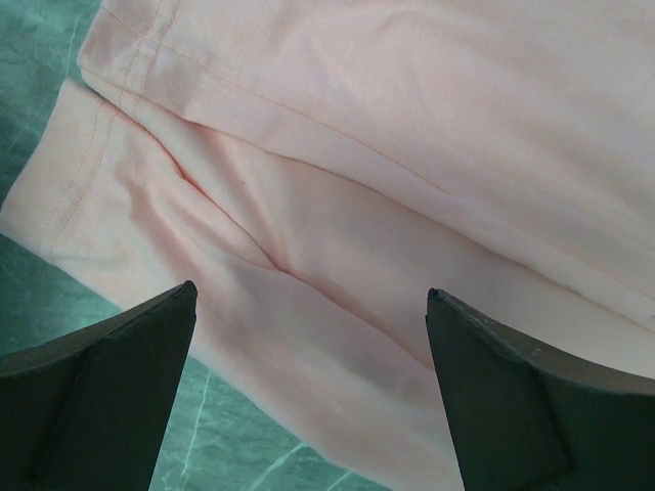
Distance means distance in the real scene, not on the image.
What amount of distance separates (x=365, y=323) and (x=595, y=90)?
0.141 meters

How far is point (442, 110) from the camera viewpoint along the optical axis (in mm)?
171

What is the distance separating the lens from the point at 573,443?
61 millimetres

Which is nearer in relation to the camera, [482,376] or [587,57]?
[482,376]

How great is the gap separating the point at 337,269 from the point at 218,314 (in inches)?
2.47

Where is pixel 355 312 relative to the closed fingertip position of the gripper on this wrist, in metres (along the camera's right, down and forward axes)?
(0.020, 0.013, 0.042)

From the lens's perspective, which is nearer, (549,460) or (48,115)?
(549,460)

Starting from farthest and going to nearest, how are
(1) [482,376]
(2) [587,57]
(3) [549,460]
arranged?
(2) [587,57] → (1) [482,376] → (3) [549,460]

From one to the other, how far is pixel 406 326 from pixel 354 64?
120mm

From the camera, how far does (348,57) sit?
169mm

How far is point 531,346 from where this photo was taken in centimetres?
9.0

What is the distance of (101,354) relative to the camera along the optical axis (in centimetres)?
8.8

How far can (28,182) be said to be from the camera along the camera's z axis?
0.578 ft

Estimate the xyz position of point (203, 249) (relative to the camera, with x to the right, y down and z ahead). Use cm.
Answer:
(-5.8, 0.0, 19.0)

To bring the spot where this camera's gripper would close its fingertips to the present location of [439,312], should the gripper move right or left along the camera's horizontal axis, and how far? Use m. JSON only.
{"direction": "right", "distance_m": 0.044}

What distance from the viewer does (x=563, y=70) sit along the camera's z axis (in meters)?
0.164

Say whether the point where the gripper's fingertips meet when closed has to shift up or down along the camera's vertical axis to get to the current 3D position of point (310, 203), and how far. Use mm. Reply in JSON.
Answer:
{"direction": "up", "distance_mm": 38}

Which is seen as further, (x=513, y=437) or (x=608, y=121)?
(x=608, y=121)

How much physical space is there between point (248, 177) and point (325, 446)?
0.142m

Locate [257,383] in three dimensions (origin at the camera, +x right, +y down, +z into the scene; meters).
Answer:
(-0.035, 0.068, 0.202)

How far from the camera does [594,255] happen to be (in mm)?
177

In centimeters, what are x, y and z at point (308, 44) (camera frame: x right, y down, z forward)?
(-0.7, -8.7, 16.9)

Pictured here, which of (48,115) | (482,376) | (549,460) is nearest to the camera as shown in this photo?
(549,460)

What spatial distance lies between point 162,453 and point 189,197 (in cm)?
14.1

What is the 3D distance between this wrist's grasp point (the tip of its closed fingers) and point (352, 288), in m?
0.044

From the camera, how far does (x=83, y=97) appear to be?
0.577 ft

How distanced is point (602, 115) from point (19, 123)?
0.853 feet
